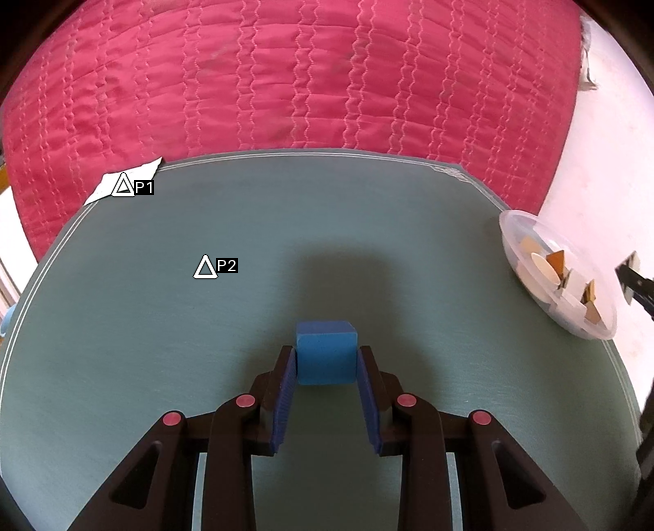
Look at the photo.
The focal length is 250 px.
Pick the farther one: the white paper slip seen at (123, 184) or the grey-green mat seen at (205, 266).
The white paper slip.

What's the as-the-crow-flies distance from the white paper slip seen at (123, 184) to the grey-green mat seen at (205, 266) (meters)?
~0.313 meters.

